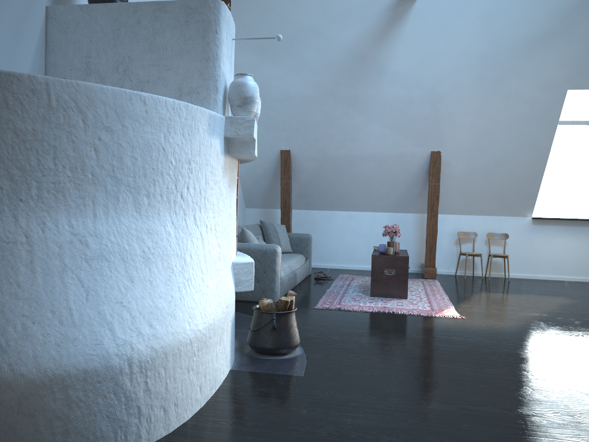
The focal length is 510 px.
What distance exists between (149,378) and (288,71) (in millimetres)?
5415

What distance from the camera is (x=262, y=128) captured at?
24.8ft

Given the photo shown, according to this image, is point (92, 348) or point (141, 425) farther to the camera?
point (141, 425)

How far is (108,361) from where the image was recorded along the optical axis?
6.70 ft

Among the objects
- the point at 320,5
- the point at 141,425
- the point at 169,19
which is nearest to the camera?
the point at 141,425

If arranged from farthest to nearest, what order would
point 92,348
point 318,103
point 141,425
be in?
point 318,103
point 141,425
point 92,348

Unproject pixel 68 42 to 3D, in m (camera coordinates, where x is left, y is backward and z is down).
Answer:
(1.47, -3.32, -1.16)

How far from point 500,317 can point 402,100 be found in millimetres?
3245

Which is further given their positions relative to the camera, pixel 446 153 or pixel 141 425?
pixel 446 153

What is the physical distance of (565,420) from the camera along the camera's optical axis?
8.48 ft

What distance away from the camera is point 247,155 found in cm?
344

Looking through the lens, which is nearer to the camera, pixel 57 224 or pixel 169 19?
pixel 57 224

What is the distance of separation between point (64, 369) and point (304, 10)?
17.9 feet

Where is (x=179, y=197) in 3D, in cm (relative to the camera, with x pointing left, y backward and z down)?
(62, -275, -13)

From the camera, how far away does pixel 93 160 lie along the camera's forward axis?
238cm

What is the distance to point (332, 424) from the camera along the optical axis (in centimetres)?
246

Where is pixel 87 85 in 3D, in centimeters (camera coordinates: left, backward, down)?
(95, -234, -62)

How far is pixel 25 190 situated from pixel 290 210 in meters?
5.84

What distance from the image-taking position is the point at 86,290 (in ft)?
7.11

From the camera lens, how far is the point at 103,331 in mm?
2094

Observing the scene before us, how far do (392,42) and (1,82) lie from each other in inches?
203

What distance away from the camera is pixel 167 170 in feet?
8.77

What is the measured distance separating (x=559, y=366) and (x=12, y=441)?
3.28m
